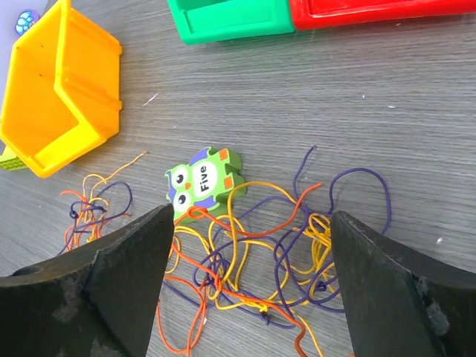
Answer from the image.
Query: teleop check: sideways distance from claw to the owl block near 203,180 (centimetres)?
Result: My estimate is 4.0 cm left.
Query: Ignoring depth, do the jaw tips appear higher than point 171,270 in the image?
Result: Yes.
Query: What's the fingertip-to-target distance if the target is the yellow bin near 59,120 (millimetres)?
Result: Approximately 387 mm.
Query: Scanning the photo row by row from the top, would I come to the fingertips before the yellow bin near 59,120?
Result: No.
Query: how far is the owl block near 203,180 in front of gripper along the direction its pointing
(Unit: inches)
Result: Around 3.2 in to go.
